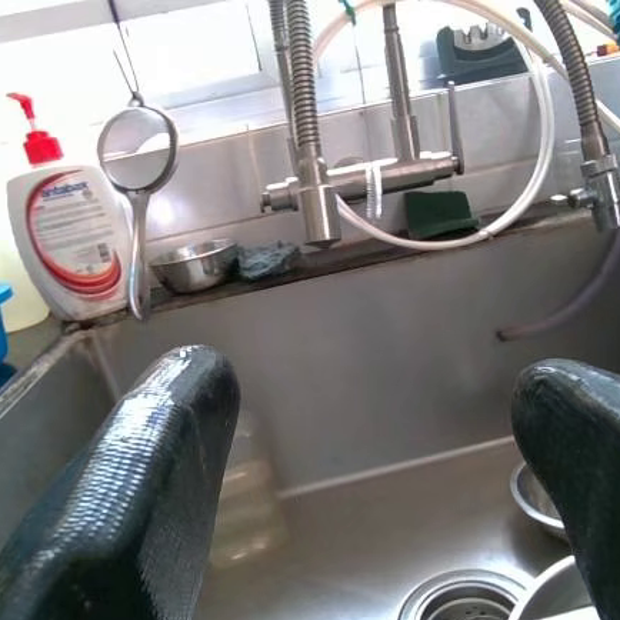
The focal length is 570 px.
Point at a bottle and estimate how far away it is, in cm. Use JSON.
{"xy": [69, 217], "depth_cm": 48.6}
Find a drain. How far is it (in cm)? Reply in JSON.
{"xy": [469, 603], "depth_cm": 43.7}
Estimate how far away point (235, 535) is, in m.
0.514
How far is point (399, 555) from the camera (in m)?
0.492
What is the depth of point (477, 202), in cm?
57.7
